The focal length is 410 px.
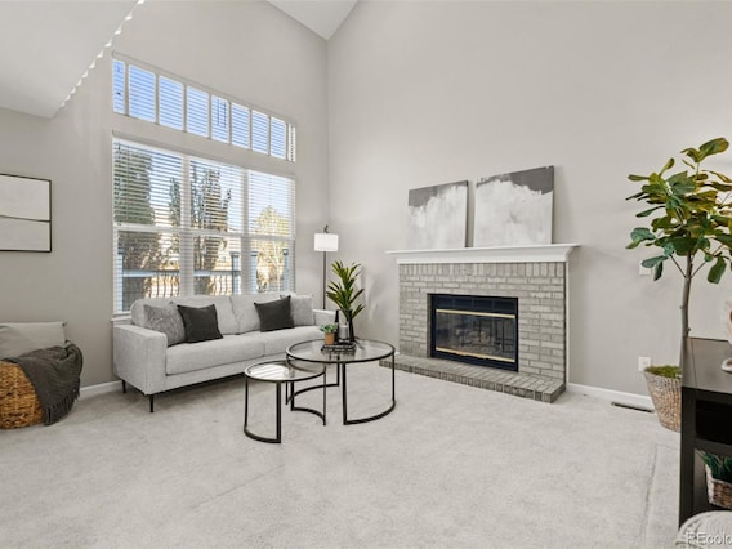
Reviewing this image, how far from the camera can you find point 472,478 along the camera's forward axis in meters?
2.20

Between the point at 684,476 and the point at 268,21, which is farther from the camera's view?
the point at 268,21

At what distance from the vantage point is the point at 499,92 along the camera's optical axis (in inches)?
167

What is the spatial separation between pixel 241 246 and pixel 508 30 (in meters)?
3.70

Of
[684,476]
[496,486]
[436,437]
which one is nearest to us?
[684,476]

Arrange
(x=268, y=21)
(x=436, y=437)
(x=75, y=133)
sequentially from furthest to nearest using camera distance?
(x=268, y=21)
(x=75, y=133)
(x=436, y=437)

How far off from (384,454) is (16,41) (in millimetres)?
3191

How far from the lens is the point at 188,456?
95.7 inches

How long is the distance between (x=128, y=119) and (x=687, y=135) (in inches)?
191

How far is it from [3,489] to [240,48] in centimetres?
470

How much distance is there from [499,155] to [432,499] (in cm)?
341

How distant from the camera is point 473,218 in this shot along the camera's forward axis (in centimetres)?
442

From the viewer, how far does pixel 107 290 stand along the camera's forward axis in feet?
12.3

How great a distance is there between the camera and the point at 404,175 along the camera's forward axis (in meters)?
5.04

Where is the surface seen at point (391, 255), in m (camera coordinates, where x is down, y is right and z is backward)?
(-0.24, 0.32, -5.16)

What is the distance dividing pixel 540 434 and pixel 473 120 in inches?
126

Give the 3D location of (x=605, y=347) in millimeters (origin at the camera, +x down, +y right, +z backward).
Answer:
(639, 2103, -3648)

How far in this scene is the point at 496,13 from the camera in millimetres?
4253

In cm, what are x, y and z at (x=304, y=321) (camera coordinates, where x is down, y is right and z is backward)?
(55, -71, -475)

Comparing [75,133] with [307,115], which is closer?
[75,133]

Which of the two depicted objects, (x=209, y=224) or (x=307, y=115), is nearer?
(x=209, y=224)

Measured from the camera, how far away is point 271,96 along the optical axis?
17.0 feet

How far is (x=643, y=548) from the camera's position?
65.9 inches
